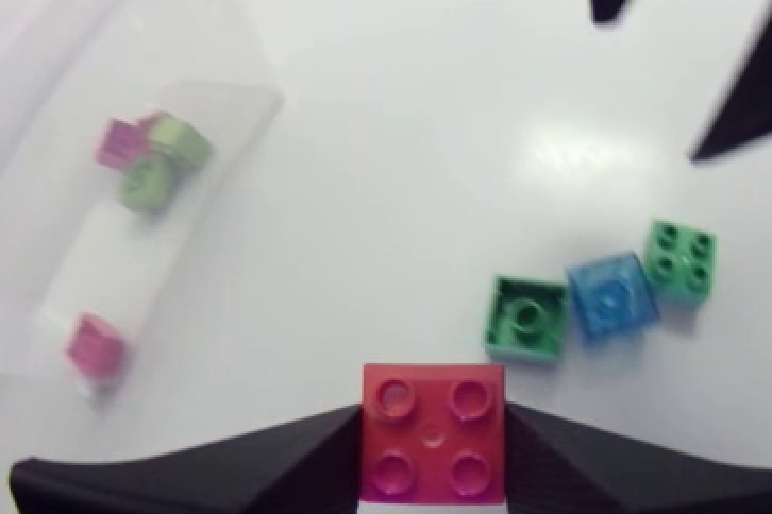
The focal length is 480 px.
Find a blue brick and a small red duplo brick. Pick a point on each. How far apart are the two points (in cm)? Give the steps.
Blue brick: at (609, 289), depth ~ 19.2 cm
Small red duplo brick: at (430, 404), depth ~ 10.1 cm
Difference in the image plane ~ 7.8 cm
Depth difference = 19.2 - 10.1 = 9.1 cm
Straight-line distance = sqrt(difference in the image plane**2 + depth difference**2) = sqrt(7.8**2 + 9.1**2) = 12.0 cm
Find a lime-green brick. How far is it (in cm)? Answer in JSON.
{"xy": [679, 247], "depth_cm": 19.2}
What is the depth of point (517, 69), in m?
0.268
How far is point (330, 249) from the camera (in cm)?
24.9
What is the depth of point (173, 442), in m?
0.229
